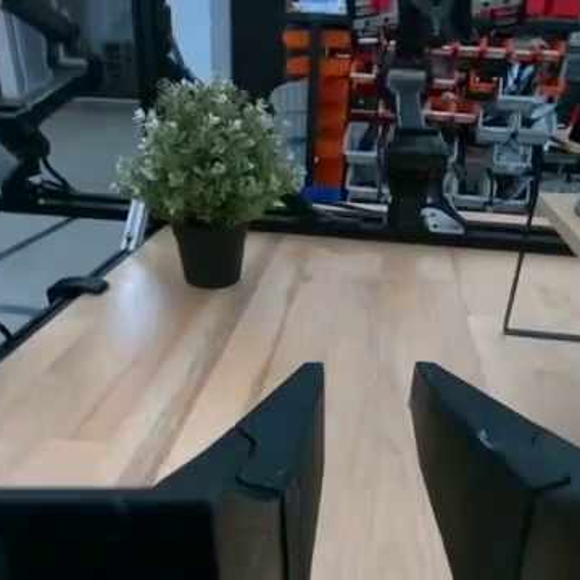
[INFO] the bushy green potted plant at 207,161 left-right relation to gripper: left
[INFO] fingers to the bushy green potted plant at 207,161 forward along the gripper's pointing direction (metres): 0.421
